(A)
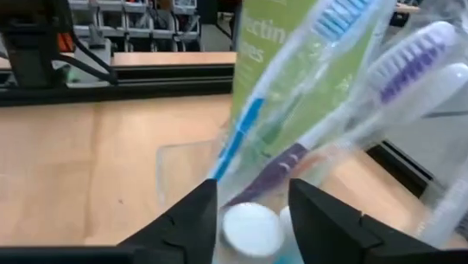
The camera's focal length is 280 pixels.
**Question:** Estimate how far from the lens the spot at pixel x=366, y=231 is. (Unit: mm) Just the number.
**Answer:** 65

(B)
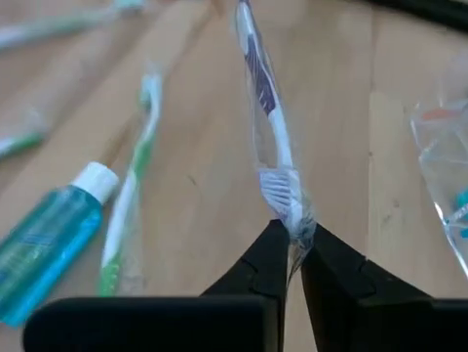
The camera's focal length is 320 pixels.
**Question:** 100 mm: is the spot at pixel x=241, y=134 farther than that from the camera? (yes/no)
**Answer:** Yes.

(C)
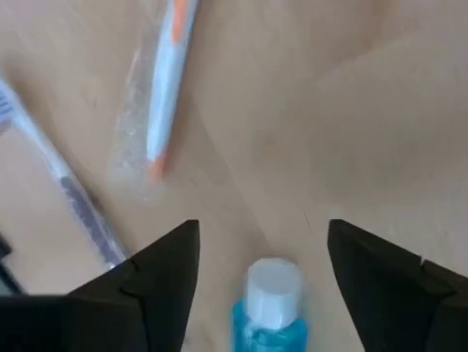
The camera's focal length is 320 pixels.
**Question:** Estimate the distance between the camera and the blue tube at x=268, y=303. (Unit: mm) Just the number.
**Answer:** 140

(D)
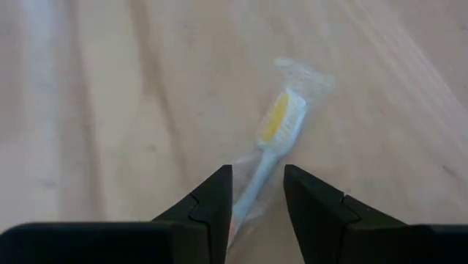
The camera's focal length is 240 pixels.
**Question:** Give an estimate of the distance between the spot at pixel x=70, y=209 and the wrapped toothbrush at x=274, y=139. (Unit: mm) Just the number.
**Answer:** 120

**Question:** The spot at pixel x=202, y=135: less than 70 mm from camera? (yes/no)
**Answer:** No.

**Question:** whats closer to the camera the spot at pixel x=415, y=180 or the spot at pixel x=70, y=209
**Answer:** spot at pixel x=415, y=180

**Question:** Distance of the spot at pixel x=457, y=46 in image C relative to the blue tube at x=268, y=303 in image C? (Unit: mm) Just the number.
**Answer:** 119

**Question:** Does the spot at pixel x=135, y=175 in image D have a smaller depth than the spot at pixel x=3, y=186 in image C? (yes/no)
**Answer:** Yes.

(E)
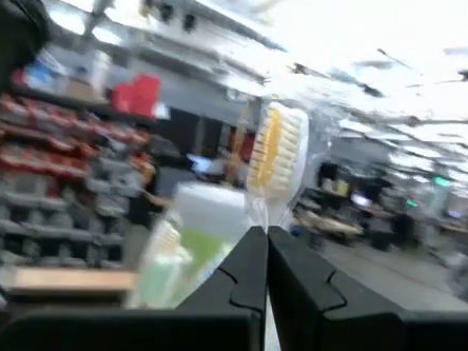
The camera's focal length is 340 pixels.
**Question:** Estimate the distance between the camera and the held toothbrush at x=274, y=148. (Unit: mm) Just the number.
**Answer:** 113

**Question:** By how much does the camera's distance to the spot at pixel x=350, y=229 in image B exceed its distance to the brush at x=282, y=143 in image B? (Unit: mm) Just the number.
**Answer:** 90

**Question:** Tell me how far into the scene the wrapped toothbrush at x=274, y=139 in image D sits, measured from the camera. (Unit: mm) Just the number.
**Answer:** 124

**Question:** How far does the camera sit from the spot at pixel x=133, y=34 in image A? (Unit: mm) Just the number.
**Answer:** 1851

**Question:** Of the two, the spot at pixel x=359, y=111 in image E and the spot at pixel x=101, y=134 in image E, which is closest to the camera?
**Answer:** spot at pixel x=101, y=134 in image E

